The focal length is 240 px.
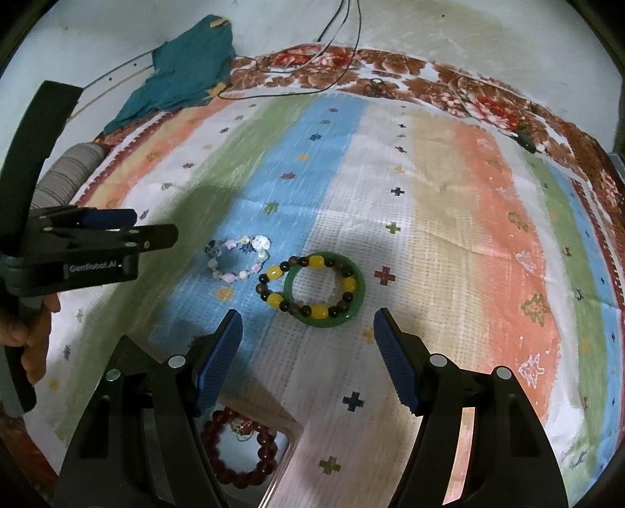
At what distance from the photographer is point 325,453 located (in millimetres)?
133

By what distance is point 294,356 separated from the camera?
18.2 centimetres

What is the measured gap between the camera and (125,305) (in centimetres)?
20.5

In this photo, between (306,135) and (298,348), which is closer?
(298,348)

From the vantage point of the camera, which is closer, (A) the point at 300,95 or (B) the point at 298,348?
(B) the point at 298,348

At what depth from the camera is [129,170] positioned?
37.2 cm

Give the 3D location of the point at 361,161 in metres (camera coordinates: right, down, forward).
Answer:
(0.070, -0.131, 0.315)

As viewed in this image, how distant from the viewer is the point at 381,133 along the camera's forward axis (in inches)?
14.36

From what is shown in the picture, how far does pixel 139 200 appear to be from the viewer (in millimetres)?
304

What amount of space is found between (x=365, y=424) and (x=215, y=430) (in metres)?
0.117

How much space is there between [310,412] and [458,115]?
64.6 centimetres

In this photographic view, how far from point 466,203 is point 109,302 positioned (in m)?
0.463

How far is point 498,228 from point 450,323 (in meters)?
0.158

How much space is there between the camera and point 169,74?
0.522 m

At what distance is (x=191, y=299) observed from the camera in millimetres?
215

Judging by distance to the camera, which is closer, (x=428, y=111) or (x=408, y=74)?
(x=428, y=111)

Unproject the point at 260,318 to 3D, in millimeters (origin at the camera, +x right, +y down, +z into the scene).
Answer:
(-45, 55, 203)

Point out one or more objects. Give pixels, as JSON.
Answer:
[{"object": "green bangle", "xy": [354, 309]}, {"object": "dark red bead bracelet", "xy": [242, 453]}, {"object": "tray", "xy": [283, 465]}, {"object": "pastel bead bracelet", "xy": [238, 260]}]
